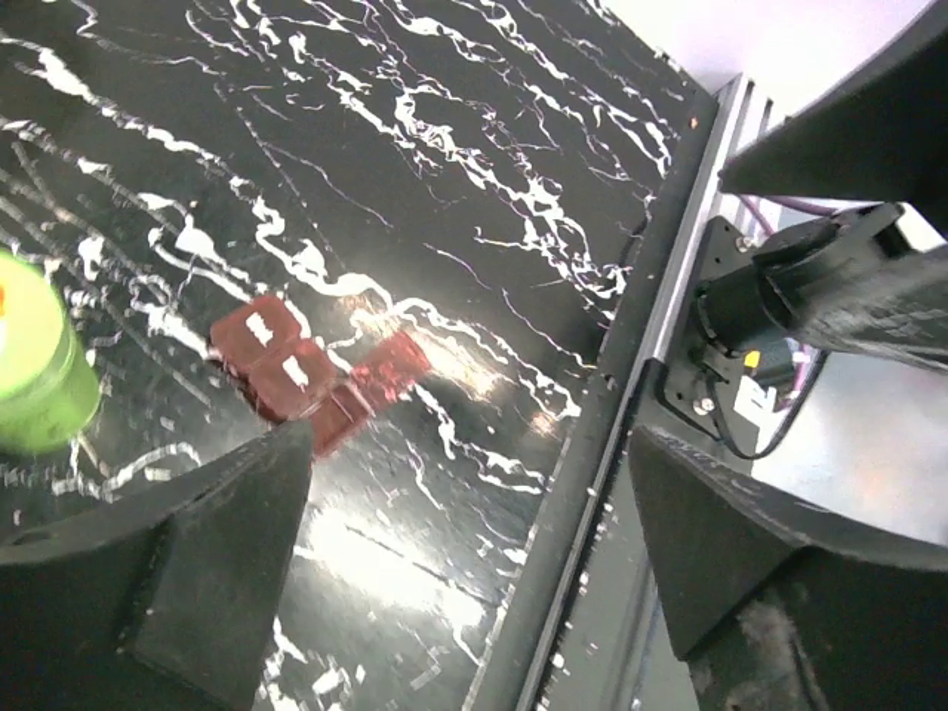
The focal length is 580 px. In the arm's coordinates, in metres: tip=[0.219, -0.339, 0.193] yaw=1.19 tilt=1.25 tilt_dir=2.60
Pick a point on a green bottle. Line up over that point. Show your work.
Green bottle: at (48, 378)
Going straight down, the gripper lands at: (318, 499)
Error right in the image ≈ -0.110 m
Error up in the image ≈ 0.022 m
Image right, in the arm's axes = (cos(yaw), sin(yaw)) = (cos(1.19), sin(1.19)) = (0.372, 0.928)
Image up, in the arm's axes = (-sin(yaw), cos(yaw)) = (-0.928, 0.372)
Move = error right × image right + error up × image up = -0.110 × (0.372, 0.928) + 0.022 × (-0.928, 0.372) = (-0.061, -0.094) m
New position = tip + move = (0.219, -0.339) + (-0.061, -0.094) = (0.158, -0.433) m
Length of the move = √((-0.061)² + (-0.094)²) = 0.112 m
Lined up before moving (within 0.02 m)? 0.112 ≥ 0.02, so no
